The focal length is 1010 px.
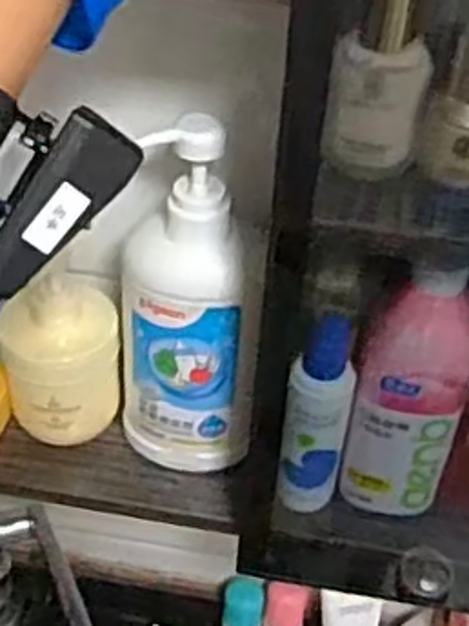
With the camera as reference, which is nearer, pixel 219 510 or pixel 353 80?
pixel 353 80

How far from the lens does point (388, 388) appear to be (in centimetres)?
59.1

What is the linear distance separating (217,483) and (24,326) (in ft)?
0.539

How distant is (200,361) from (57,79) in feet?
0.606

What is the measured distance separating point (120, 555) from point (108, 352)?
31.9 cm

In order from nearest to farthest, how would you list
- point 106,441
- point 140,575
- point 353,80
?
point 353,80
point 106,441
point 140,575

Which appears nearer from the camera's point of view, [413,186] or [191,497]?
[413,186]

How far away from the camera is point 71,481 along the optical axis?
68.4cm

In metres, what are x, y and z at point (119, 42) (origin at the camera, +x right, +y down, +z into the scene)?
(-0.068, -0.156, 0.597)

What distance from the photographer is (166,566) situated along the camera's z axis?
90.1 centimetres

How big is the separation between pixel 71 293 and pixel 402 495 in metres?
0.244

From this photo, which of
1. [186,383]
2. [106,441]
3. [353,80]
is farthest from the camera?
[106,441]

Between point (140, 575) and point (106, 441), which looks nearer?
point (106, 441)

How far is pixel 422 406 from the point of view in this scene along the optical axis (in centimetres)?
59.2

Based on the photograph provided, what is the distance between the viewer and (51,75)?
0.593 meters

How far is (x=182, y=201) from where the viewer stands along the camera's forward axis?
56.3 cm

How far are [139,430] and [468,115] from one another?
30.8cm

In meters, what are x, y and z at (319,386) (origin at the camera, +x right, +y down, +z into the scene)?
(0.049, 0.044, 0.597)

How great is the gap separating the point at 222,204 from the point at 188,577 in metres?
0.453

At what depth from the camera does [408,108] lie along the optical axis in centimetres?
48.6

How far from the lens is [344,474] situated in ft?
2.148

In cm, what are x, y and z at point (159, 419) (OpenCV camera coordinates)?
(-4.8, 6.8, 64.1)

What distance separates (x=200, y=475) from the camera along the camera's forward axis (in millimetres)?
673
